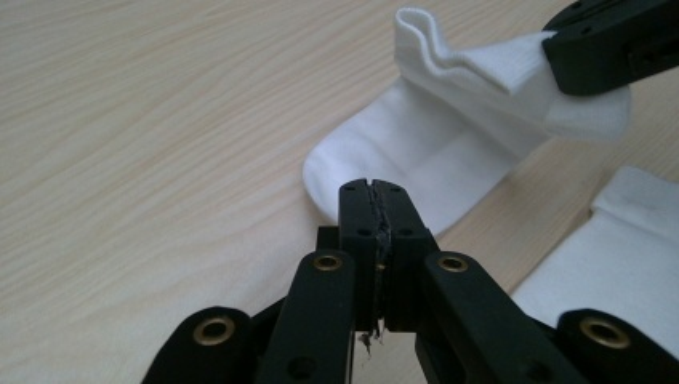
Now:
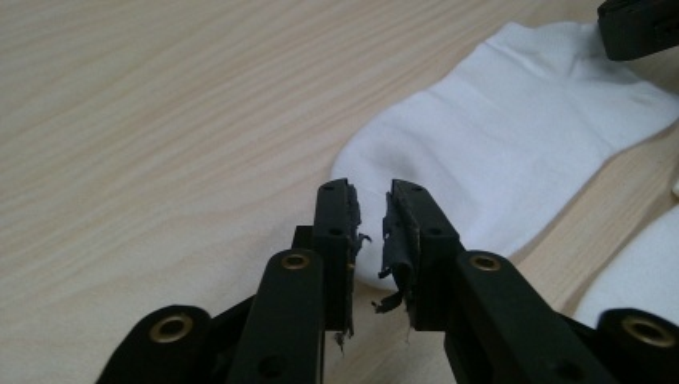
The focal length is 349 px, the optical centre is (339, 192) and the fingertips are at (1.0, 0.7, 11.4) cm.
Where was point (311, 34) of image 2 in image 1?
[285, 83]
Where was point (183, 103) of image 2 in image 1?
[176, 150]
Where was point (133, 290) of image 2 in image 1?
[137, 311]
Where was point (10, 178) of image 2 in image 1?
[34, 221]
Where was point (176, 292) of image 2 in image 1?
[172, 311]
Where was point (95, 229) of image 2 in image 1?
[104, 261]
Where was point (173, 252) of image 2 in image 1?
[169, 278]
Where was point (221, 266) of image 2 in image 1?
[208, 289]
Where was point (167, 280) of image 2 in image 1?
[164, 302]
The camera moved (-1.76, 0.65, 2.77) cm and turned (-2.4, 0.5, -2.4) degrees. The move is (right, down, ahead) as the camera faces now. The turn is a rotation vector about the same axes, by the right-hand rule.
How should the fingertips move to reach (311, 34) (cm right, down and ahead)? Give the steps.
Same point in image 1: (285, 83)
Lens distortion: small
With the camera's turn undone = (285, 83) rotated by (2.4, -0.5, 2.4) degrees = (286, 64)
Shift in y = 64 - 34 = 30 px
Pixels from centre = 64 - 192 = -128 px
Depth = (focal length × move down - pixels from centre × move ahead) / shift = (349 × 0.65 - (-128) × 2.77) / 30 = (226.85 - (-354.56)) / 30 = 581.41 / 30 = 19.4 cm
Right of the camera = (x - centre x) × depth / focal length = (311 - 339) × 19.4 / 349 = -1.6 cm
Down from the camera = (y - centre y) × depth / focal length = (34 - 192) × 19.4 / 349 = -8.8 cm
Offset = (right, down, depth) - fingertips = (-1.6, -8.8, 19.4) - (1.0, 0.7, 11.4) = (-2.6, -9.5, 8.0) cm
Between the fingers? no
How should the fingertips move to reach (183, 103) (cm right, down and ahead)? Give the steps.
Same point in image 1: (176, 150)
Lens distortion: small
With the camera's turn undone = (176, 150) rotated by (2.4, -0.5, 2.4) degrees = (173, 128)
Shift in y = 128 - 103 = 25 px
Pixels from centre = 128 - 192 = -64 px
Depth = (focal length × move down - pixels from centre × move ahead) / shift = (349 × 0.65 - (-64) × 2.77) / 25 = (226.85 - (-177.28)) / 25 = 404.13 / 25 = 16.2 cm
Right of the camera = (x - centre x) × depth / focal length = (183 - 339) × 16.2 / 349 = -7.2 cm
Down from the camera = (y - centre y) × depth / focal length = (103 - 192) × 16.2 / 349 = -4.1 cm
Offset = (right, down, depth) - fingertips = (-7.2, -4.1, 16.2) - (1.0, 0.7, 11.4) = (-8.2, -4.8, 4.8) cm
Between the fingers? no
